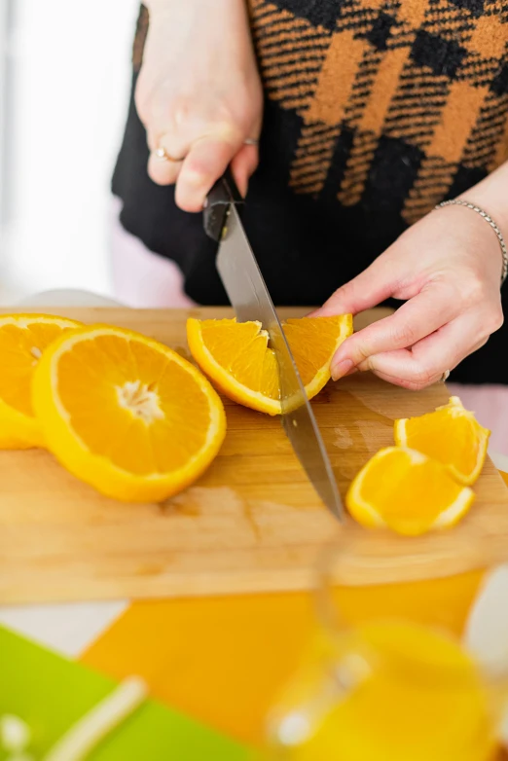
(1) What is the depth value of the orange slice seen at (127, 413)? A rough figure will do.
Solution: Approx. 46 cm
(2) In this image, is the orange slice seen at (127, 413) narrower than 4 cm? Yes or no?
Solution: No
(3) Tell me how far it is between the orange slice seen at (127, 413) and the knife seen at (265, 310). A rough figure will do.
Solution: Approx. 9 cm
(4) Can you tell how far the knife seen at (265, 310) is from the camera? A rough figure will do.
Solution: Approx. 52 cm
